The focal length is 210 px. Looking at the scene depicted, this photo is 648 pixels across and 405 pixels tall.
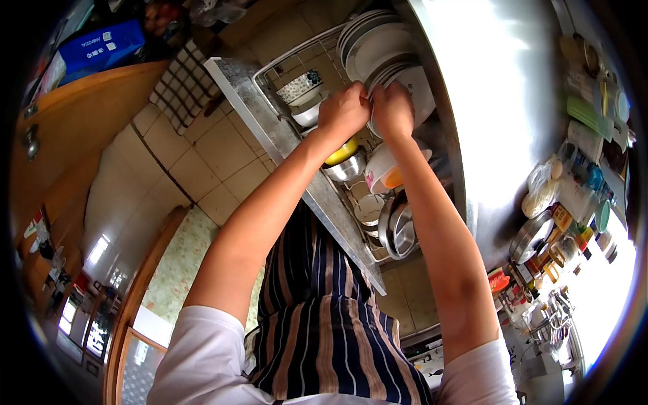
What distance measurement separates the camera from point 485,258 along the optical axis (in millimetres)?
480

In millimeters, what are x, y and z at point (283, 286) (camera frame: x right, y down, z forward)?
(-89, 202, 421)

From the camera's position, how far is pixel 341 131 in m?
0.30

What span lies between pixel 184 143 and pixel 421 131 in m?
1.18

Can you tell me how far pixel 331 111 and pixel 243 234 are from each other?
226 mm

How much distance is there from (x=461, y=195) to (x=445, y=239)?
196 millimetres

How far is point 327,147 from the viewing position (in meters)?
0.29

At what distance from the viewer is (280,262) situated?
47.8 cm

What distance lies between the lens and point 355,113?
0.31m

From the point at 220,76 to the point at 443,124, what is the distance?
366 mm

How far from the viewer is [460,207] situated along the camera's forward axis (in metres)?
0.38

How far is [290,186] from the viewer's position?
27.6cm

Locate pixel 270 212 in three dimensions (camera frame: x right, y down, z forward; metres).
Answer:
(-0.069, 0.023, 0.261)

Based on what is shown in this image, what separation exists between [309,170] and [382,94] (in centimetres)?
18.4

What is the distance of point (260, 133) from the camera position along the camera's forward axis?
1.015 ft

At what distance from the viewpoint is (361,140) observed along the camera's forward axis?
51.6cm

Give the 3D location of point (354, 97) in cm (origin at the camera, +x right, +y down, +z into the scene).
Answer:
(5.0, -15.8, 30.9)
